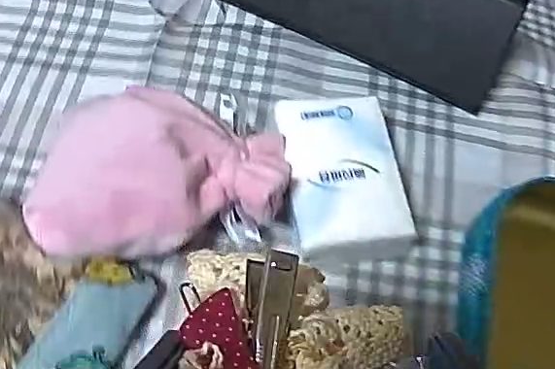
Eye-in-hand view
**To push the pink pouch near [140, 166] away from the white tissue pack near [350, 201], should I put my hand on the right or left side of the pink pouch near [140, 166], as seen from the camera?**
right

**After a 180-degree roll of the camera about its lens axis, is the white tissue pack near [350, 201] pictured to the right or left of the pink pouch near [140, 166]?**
left

